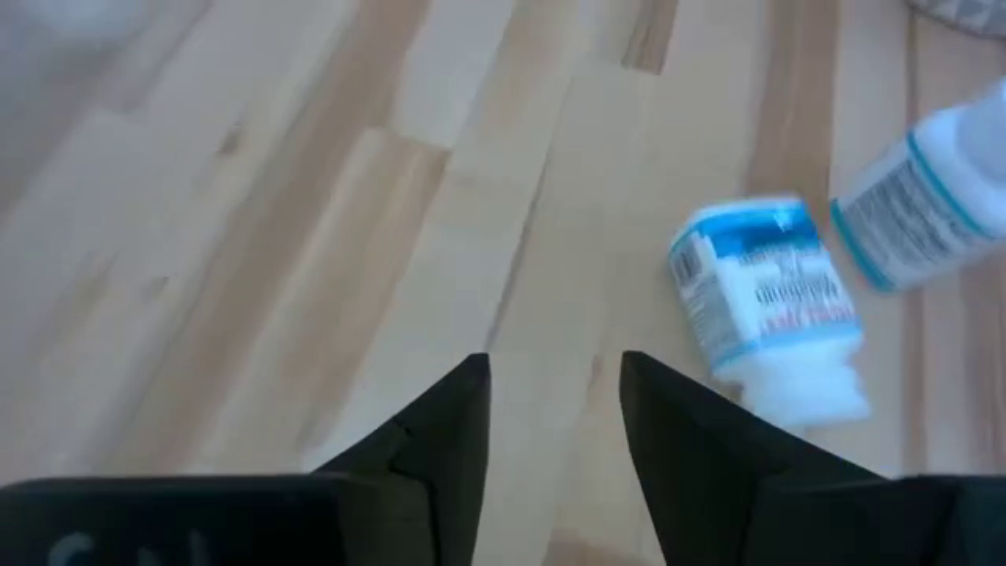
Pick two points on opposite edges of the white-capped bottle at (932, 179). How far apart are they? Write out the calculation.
Physical size ≈ 5.2 cm
Endpoints: (910, 132), (970, 260)
Size in the image = √((970 − 910)² + (260 − 132)²) = 141 px
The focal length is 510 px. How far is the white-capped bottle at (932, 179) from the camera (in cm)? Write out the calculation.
Depth = focal length × physical size ÷ size in the image = 510 × 5.2 ÷ 141 = 18.8 cm
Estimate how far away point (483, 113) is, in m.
0.250
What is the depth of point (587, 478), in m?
0.186
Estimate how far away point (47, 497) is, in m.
0.036
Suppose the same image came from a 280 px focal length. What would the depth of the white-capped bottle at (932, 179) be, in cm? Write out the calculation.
Depth = focal length × physical size ÷ size in the image = 280 × 5.2 ÷ 141 = 10.3 cm
